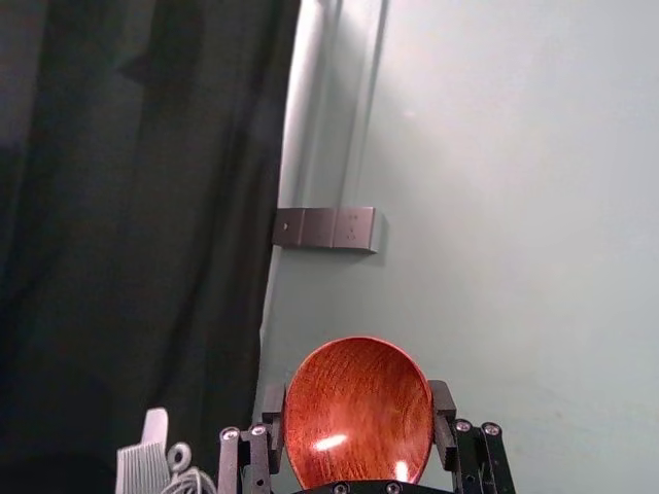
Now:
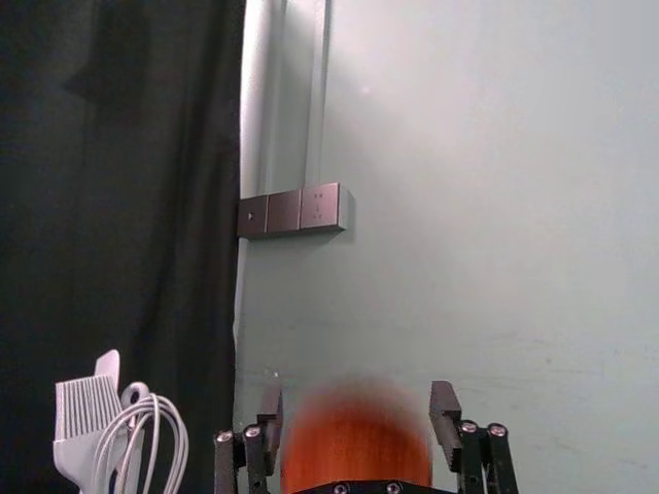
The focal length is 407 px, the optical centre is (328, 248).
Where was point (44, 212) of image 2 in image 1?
[98, 215]
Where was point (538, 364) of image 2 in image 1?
[547, 416]
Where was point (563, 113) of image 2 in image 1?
[609, 169]
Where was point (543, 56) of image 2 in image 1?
[596, 105]
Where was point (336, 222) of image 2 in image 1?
[368, 246]
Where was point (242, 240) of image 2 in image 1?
[276, 247]
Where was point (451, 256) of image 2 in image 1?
[476, 296]
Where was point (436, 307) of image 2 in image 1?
[455, 343]
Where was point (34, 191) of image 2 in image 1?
[90, 195]
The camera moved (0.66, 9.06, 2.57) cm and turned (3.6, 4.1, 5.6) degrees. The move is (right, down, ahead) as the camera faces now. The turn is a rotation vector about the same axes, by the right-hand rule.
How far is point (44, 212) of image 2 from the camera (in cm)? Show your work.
Same point in image 1: (98, 215)
Lens distortion: small
Corrected for the turn = (98, 215) rotated by (-3.6, -4.1, -5.6) degrees = (57, 265)
Parallax in y = 265 − 212 = 53 px
Pixels from centre = 265 − 248 = 17 px
Depth = (focal length × move down − pixels from centre × move ahead) / parallax = (407 × 9.06 − 17 × 2.57) / 53 = (3687.42 − 43.69) / 53 = 3643.73 / 53 = 68.7 cm
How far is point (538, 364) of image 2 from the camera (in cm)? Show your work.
Same point in image 1: (547, 416)
Lens distortion: small
Corrected for the turn = (547, 416) rotated by (-3.6, -4.1, -5.6) degrees = (532, 419)
Parallax in y = 419 − 364 = 55 px
Pixels from centre = 419 − 248 = 171 px
Depth = (focal length × move down − pixels from centre × move ahead) / parallax = (407 × 9.06 − 171 × 2.57) / 55 = (3687.42 − 439.47) / 55 = 3247.95 / 55 = 59.1 cm
